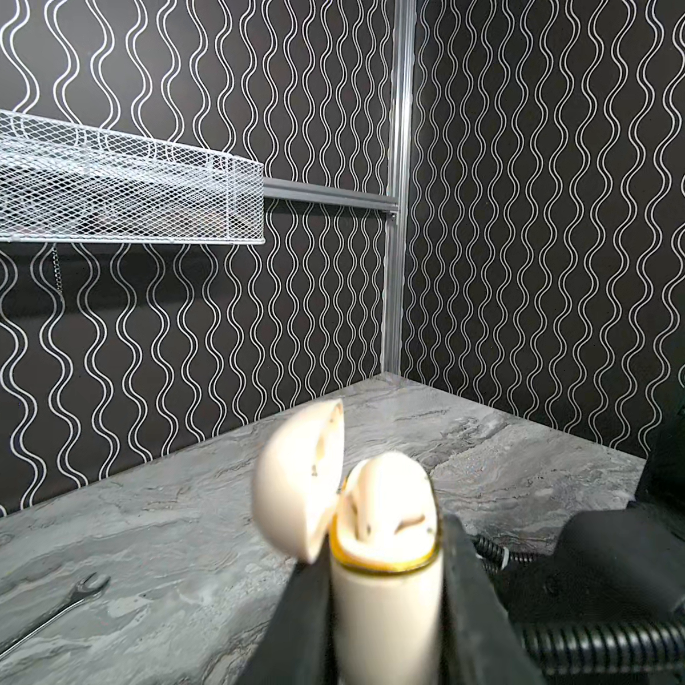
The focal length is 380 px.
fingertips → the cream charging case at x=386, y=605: 0.032m
